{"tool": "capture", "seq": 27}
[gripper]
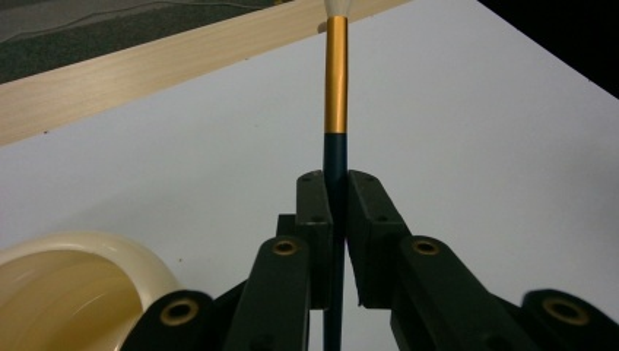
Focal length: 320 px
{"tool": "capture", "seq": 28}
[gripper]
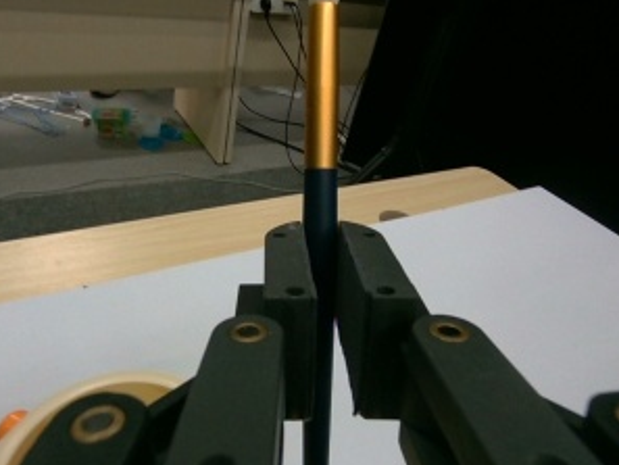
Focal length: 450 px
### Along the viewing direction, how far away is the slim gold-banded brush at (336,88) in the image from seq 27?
I'd say 0.094 m.

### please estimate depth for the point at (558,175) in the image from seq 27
About 0.339 m from the camera.

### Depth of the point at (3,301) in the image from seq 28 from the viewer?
I'd say 0.339 m.

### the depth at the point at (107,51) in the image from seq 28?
Its depth is about 1.342 m.

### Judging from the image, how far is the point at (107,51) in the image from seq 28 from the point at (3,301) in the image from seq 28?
Approximately 1.233 m.

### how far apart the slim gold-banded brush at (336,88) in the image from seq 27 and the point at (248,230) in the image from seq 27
approx 0.184 m

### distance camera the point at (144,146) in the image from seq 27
Depth: 0.277 m.

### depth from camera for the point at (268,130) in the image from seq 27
0.308 m, roughly.

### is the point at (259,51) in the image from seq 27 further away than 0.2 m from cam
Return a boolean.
true

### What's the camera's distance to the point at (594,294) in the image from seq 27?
0.274 m or so.

